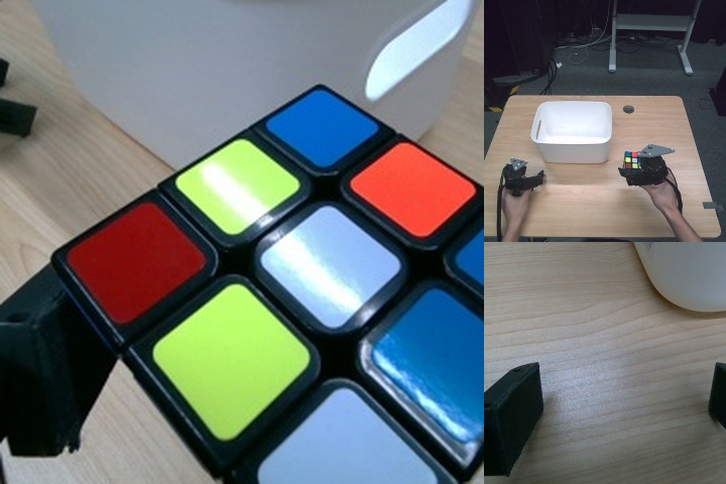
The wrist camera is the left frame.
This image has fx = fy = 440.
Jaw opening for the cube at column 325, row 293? 2.0 cm
